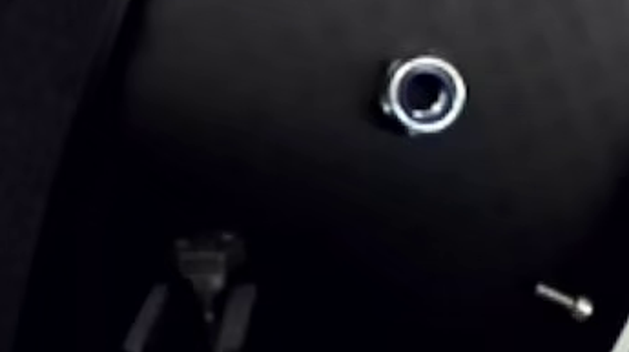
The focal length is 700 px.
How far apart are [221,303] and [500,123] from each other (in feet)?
0.273

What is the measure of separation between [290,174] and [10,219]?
1.133 m

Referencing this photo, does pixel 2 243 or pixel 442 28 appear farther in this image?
pixel 2 243

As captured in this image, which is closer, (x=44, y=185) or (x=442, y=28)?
(x=442, y=28)

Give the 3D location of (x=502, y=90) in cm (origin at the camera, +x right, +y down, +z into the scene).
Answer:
(4.7, -2.2, 17.3)

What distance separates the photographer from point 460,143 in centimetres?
17.5

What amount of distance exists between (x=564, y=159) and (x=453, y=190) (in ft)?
0.104

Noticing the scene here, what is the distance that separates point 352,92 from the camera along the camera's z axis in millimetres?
172

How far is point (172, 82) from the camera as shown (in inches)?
6.68

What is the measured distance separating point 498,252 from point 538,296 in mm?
18

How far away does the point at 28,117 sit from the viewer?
1130 mm

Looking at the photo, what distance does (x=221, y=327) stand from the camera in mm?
153

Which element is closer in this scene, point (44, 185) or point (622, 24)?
point (622, 24)

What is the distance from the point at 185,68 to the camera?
6.66 inches

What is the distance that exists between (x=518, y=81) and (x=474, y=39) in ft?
0.051

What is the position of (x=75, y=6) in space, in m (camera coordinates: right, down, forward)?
(-0.396, -0.288, 1.095)

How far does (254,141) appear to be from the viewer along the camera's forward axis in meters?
0.174

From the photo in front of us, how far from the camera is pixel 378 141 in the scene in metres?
0.175

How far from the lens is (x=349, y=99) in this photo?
0.564 ft

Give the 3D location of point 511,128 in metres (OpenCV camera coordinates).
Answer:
(0.050, -0.013, 0.175)
